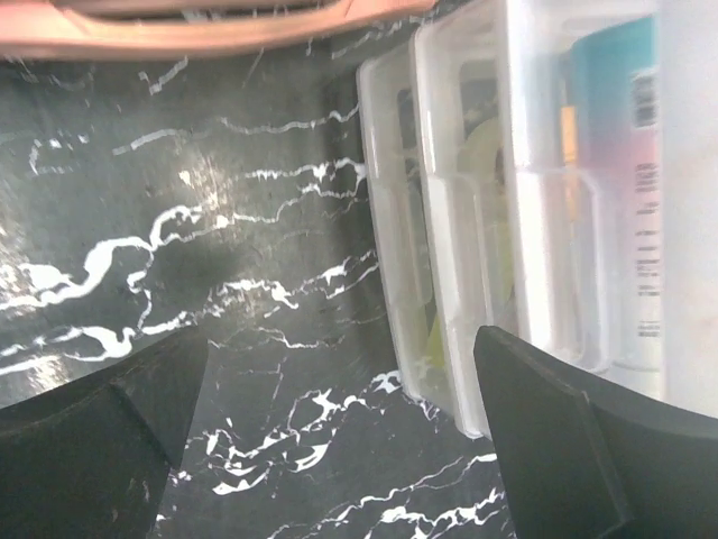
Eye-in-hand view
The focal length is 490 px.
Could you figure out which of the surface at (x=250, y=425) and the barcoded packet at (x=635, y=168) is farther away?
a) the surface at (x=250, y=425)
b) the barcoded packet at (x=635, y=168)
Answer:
a
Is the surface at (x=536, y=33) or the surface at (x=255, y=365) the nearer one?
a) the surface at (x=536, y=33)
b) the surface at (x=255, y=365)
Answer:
a
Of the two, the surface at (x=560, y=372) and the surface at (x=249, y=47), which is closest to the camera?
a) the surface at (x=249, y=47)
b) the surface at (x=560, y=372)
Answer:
b
